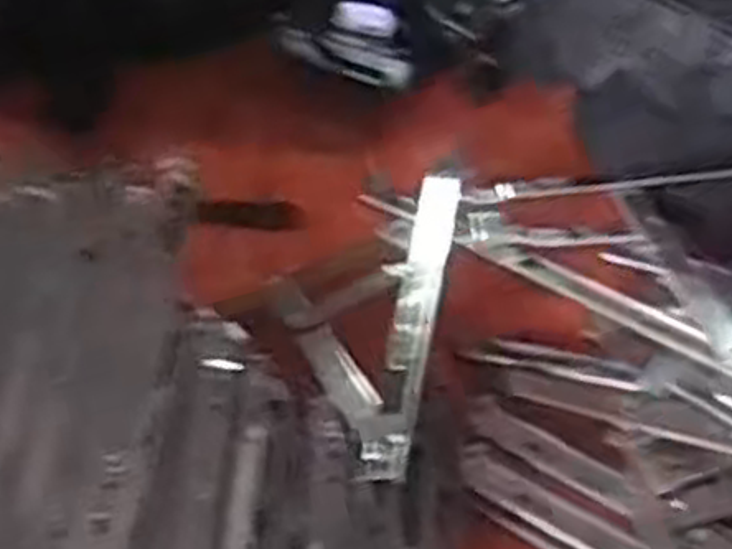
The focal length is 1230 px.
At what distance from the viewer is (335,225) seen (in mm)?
764

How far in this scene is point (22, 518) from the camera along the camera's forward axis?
1.655 ft

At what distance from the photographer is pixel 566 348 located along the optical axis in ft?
2.179

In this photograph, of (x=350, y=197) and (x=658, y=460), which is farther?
(x=350, y=197)

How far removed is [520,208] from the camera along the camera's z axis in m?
0.758

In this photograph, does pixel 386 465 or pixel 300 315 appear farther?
pixel 300 315

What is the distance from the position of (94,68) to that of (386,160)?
20.1 centimetres

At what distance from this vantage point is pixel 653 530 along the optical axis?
1.877ft

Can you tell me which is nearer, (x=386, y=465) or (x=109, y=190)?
(x=386, y=465)

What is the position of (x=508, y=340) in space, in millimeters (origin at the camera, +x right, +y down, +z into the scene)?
(77, 36, 672)

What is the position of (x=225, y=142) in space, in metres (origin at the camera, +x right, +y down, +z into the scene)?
(-0.097, -0.091, 0.843)

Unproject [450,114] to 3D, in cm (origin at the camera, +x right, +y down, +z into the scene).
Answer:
(5.6, -10.7, 82.6)

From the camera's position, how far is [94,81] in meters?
0.802

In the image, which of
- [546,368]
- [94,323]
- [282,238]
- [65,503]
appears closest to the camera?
[65,503]

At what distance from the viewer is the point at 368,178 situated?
0.788 metres

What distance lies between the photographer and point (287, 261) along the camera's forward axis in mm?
751

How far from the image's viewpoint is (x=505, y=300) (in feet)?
2.230

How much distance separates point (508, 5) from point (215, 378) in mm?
373

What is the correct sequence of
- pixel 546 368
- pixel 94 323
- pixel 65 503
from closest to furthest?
pixel 65 503 < pixel 94 323 < pixel 546 368

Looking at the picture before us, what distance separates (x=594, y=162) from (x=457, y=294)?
5.36 inches

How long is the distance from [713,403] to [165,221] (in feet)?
0.943

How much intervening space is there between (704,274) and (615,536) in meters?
0.164

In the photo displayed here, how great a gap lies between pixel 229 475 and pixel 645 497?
0.644ft
